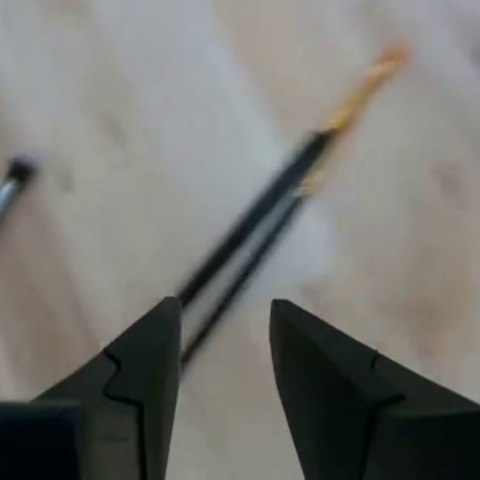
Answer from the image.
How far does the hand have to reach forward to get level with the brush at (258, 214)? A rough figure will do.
6 cm
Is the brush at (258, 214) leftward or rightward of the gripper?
right
